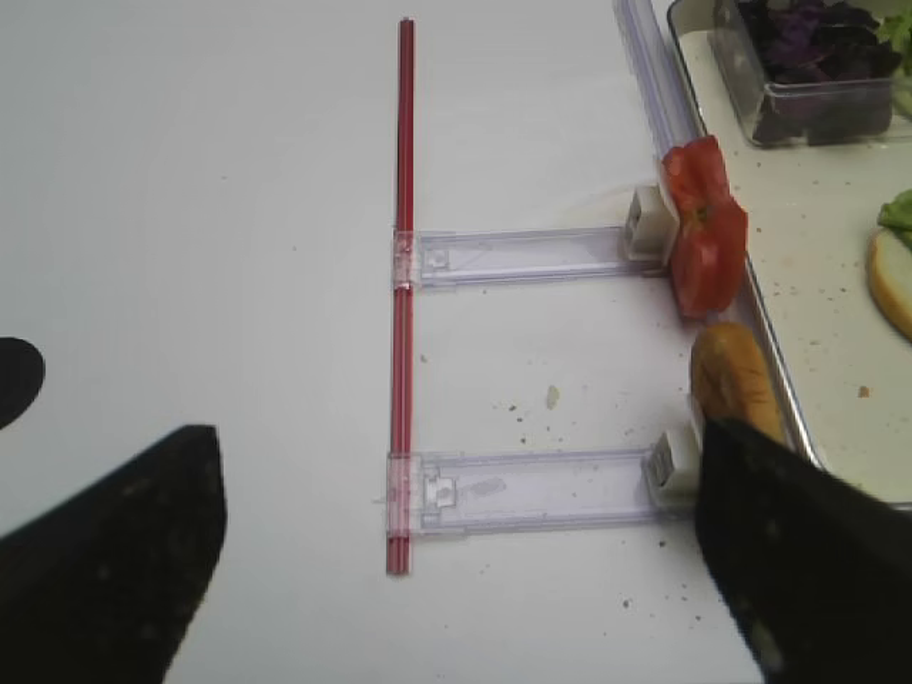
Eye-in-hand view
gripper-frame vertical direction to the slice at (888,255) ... down
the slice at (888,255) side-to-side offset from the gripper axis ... right: 23 cm
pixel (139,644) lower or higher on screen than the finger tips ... lower
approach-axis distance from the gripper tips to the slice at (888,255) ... 25 cm
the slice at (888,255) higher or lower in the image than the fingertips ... higher
